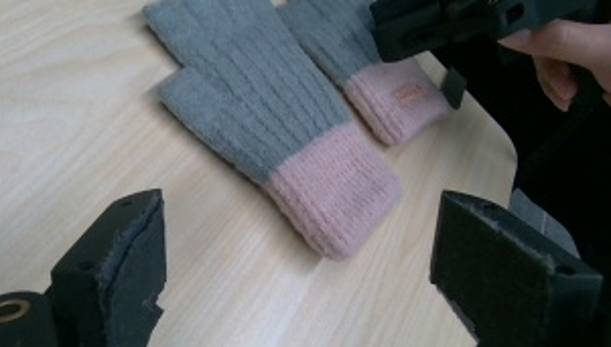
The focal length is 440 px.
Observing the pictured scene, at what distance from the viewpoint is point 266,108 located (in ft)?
0.733

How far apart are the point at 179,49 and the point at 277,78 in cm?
5.4

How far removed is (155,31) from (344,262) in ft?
0.485

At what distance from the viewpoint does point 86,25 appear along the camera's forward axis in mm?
196

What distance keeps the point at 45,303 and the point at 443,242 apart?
0.260 feet

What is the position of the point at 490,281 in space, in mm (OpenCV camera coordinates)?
(34, 20, 84)

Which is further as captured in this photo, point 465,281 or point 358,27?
point 358,27

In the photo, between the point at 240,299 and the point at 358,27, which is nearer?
the point at 240,299

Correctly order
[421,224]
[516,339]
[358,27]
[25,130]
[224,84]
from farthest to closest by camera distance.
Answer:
[358,27], [421,224], [224,84], [25,130], [516,339]

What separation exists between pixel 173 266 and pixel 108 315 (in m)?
0.106

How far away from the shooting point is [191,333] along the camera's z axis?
162mm

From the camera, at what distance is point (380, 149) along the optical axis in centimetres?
28.2

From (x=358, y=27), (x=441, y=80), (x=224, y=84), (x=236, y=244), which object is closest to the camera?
(x=236, y=244)

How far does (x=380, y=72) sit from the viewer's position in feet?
0.961

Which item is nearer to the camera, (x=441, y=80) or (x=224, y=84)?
(x=224, y=84)

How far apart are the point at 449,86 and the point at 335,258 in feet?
0.731

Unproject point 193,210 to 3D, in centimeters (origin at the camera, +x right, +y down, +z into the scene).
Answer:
(-4.8, 1.6, 18.6)

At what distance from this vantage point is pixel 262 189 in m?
0.212

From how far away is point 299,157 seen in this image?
8.39 inches

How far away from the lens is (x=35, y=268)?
0.458 ft

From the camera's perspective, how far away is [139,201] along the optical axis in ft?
0.296

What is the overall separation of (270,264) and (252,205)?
29mm

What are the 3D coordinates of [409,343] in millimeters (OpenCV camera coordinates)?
(52, 86, 224)
